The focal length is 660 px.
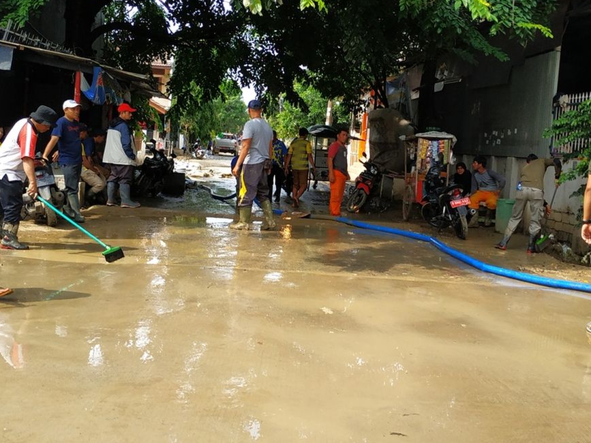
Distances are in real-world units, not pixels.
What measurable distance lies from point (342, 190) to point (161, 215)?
3672mm

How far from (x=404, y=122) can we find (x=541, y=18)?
665cm

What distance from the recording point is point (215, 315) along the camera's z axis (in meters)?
5.14

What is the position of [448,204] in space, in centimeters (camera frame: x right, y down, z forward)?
(248, -27, 1062)

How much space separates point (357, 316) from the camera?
5.37 metres

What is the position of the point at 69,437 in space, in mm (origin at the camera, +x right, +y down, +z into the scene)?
(-1055, 1006, 3101)

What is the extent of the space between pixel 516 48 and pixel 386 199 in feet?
15.7

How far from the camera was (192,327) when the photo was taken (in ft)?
15.9

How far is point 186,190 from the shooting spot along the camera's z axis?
55.3ft

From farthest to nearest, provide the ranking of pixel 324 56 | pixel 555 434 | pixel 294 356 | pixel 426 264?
1. pixel 324 56
2. pixel 426 264
3. pixel 294 356
4. pixel 555 434

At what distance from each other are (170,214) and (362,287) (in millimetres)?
5615

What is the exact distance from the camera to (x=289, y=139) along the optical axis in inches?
1743

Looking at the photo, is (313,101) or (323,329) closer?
(323,329)

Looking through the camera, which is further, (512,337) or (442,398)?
(512,337)

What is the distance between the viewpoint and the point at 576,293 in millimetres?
6851

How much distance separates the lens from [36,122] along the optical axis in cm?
719

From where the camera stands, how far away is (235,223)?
10.1 metres

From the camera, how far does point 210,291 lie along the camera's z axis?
5.89 m

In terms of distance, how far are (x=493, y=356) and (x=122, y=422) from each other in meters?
2.60

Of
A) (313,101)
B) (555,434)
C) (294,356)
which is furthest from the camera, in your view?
(313,101)

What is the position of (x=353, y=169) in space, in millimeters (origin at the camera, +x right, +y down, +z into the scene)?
(2836, -2549, 32011)

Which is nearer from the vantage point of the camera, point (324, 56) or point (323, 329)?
point (323, 329)

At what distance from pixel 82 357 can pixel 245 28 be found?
37.6 ft
